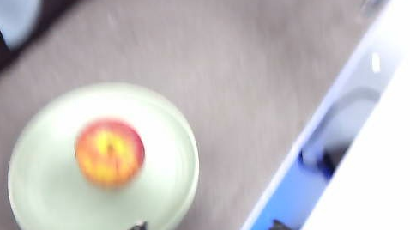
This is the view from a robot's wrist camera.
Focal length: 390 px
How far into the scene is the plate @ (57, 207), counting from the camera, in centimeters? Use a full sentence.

The estimated depth of the plate @ (57, 207) from the camera is 42.3 cm.

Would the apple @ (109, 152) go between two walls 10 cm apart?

Yes

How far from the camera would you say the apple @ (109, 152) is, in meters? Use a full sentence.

Seen from the camera, the apple @ (109, 152) lies at a depth of 0.383 m.

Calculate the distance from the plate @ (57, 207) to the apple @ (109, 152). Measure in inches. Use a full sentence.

The direct distance between the plate @ (57, 207) and the apple @ (109, 152) works out to 3.8 in.

